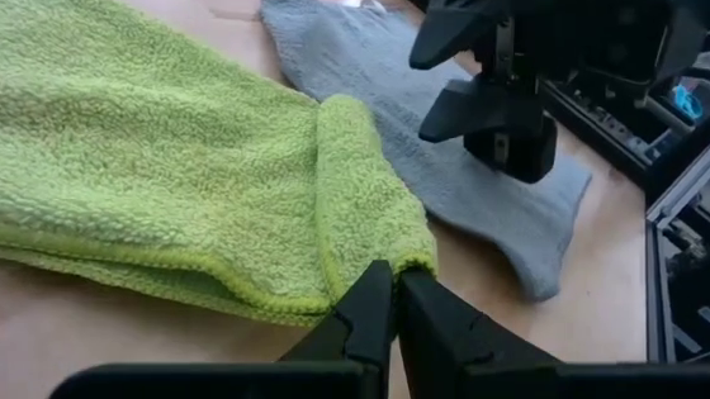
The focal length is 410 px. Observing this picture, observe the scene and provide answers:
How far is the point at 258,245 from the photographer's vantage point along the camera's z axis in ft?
0.52

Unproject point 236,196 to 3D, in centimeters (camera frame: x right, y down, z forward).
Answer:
(-5.0, -0.1, 17.3)

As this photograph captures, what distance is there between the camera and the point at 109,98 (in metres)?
0.17

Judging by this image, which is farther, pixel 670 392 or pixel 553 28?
pixel 553 28

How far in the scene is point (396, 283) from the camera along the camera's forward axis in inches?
3.65

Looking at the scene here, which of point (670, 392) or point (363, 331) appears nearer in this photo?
point (670, 392)

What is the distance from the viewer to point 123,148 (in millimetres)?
165

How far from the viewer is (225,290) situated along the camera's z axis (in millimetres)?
143

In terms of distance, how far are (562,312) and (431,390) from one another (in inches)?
7.97

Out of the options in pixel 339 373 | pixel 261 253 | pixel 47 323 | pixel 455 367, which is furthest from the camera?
pixel 261 253

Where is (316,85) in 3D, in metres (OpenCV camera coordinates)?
(-0.026, -0.075, 0.273)

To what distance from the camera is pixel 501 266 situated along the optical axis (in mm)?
240

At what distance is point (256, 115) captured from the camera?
0.21 meters

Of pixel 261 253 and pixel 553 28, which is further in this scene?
pixel 553 28

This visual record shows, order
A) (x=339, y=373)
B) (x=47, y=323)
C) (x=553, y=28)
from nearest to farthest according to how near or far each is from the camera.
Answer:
1. (x=339, y=373)
2. (x=47, y=323)
3. (x=553, y=28)

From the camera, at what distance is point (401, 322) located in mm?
91

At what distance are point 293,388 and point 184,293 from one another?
0.378ft

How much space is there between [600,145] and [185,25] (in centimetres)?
47.5

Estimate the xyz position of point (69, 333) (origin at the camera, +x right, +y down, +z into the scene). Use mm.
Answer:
(-85, 40, 121)

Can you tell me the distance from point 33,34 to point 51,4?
0.087 ft

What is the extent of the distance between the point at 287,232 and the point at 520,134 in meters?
0.17

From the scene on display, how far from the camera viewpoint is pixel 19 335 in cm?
11.5

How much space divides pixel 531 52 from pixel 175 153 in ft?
0.67
